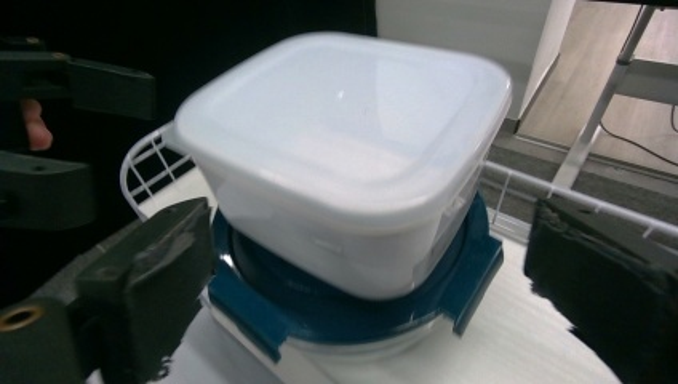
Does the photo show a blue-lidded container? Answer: Yes.
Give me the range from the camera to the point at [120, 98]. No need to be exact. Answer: About 18 centimeters.
